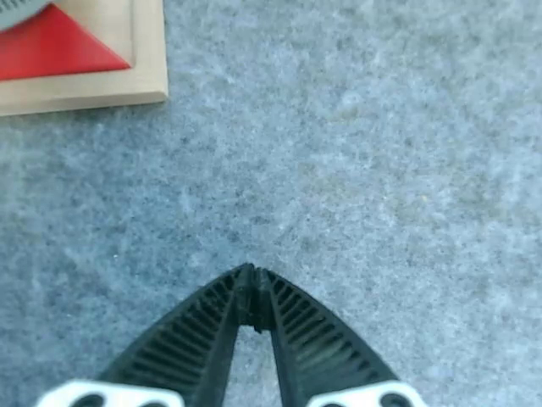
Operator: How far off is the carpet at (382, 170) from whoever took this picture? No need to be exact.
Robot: The carpet at (382, 170) sits about 6 inches away.
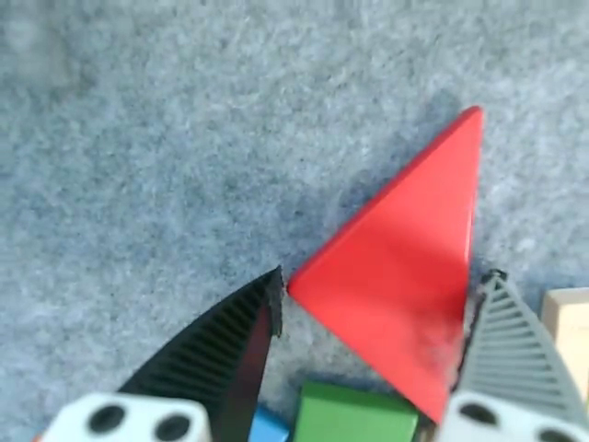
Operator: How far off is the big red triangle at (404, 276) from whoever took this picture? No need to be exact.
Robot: The big red triangle at (404, 276) sits about 4 inches away.
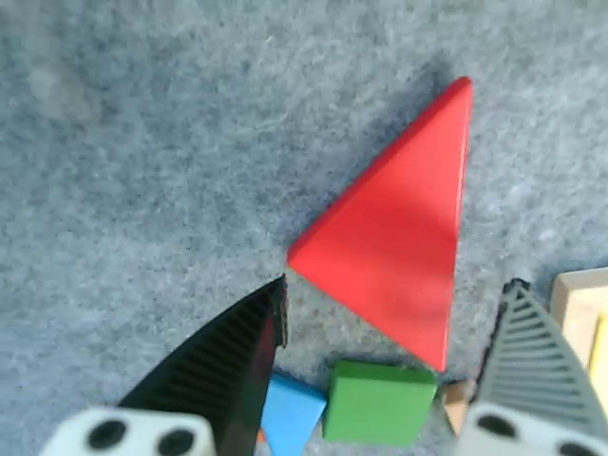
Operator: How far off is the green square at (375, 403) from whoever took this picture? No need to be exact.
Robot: The green square at (375, 403) sits about 6 inches away.
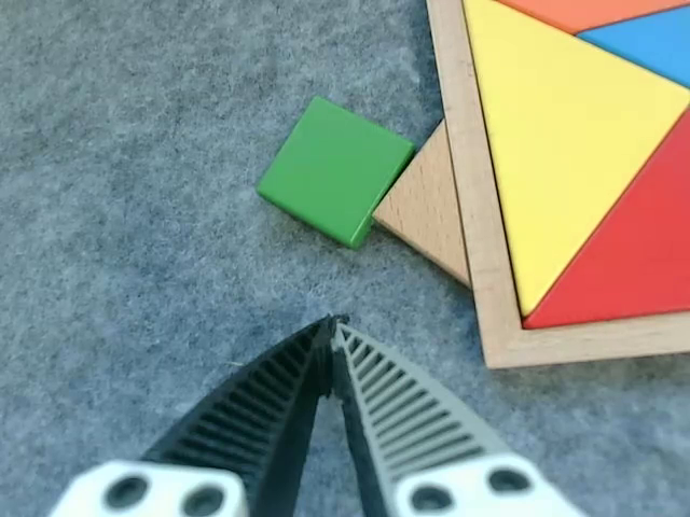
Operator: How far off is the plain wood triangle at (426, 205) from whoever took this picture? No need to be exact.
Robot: The plain wood triangle at (426, 205) sits about 5 inches away.
